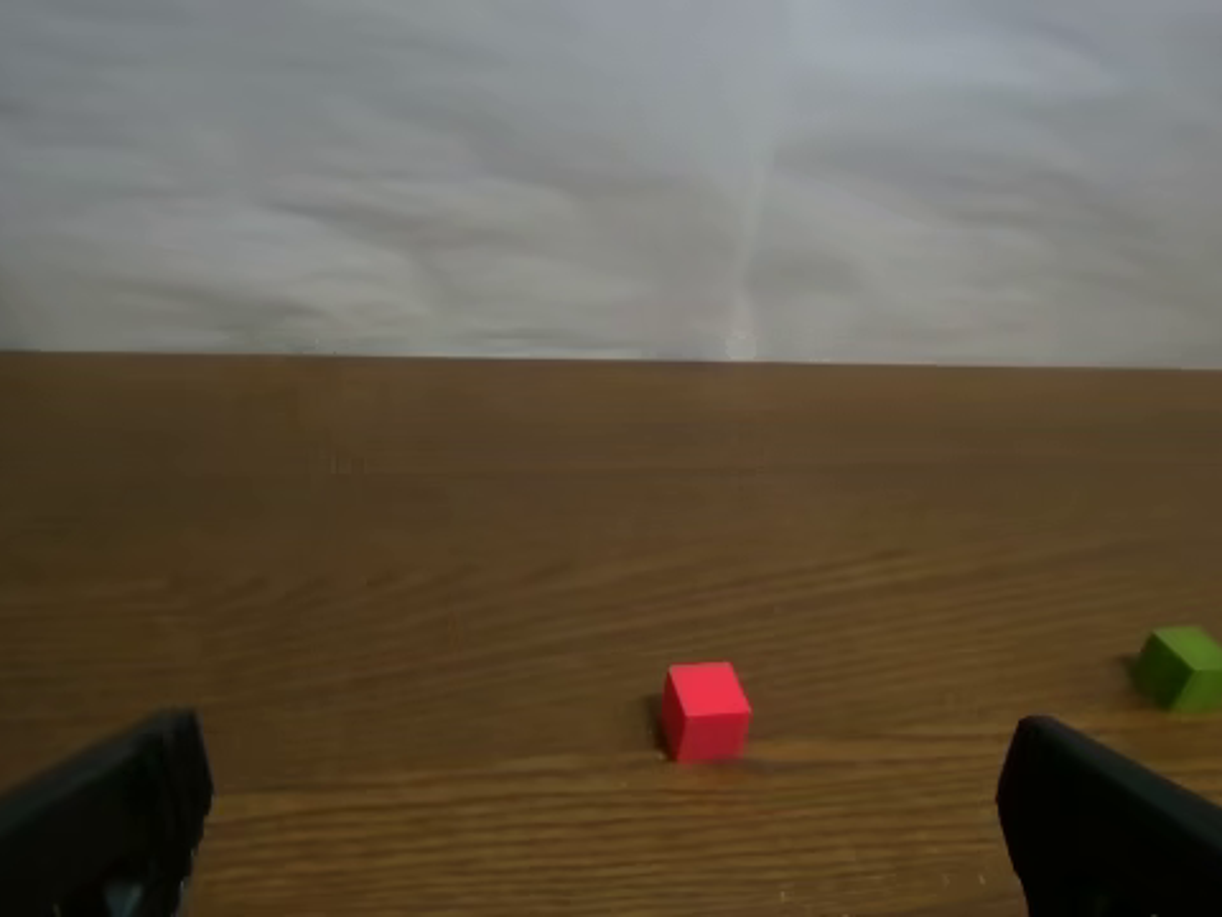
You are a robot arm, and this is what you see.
To get the red cube at (x=703, y=709) sliding away from the green cube at (x=1185, y=668), which side of it do I hit, right or left, camera view? right
Suppose someone rolled the green cube at (x=1185, y=668) directly at the red cube at (x=703, y=709). Would it head toward the right or left of the photo? left
